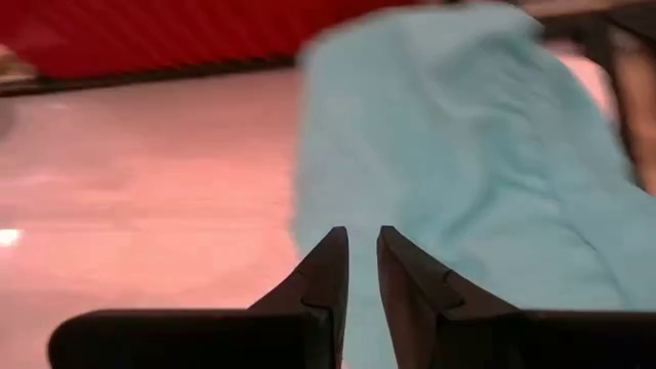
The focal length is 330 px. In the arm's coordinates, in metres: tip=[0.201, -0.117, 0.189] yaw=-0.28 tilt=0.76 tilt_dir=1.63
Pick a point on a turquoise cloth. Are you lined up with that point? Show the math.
Turquoise cloth: pixel (461, 152)
Spot straight below the gripper: (410, 282)
Gap right in the picture ≈ 0.049 m
Gap up in the picture ≈ 0.091 m
Picture right, in the arm's axes = (cos(yaw), sin(yaw)) = (cos(-0.28), sin(-0.28)) = (0.961, -0.276)
Picture up, in the arm's axes = (-sin(yaw), cos(yaw)) = (0.276, 0.961)
Move = gap right × picture right + gap up × picture up = 0.049 × (0.961, -0.276) + 0.091 × (0.276, 0.961) = (0.072, 0.074) m
Target = tip + move = (0.201, -0.117) + (0.072, 0.074) = (0.273, -0.043) m
Distance to move = √(0.072² + 0.074²) = 0.103 m
Lined up (within 0.02 m)? 0.103 ≥ 0.02, so no
